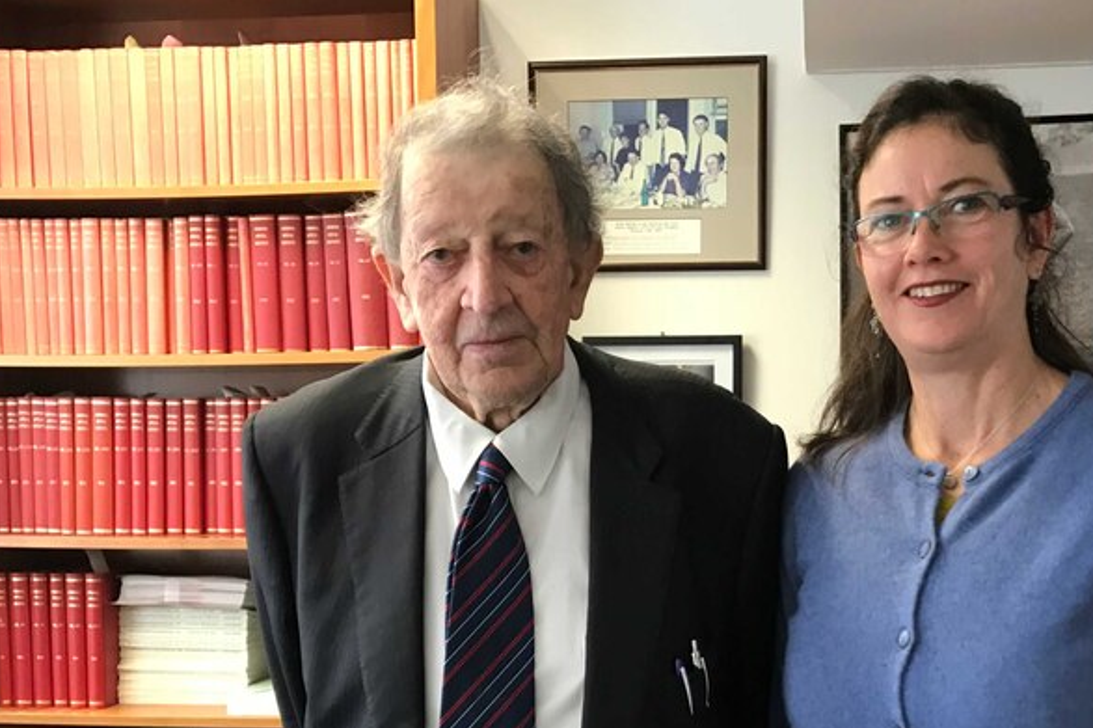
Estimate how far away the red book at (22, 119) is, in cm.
188.3
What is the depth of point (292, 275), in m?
1.89
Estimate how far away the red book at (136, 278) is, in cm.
189.8
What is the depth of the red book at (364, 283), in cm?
187.6
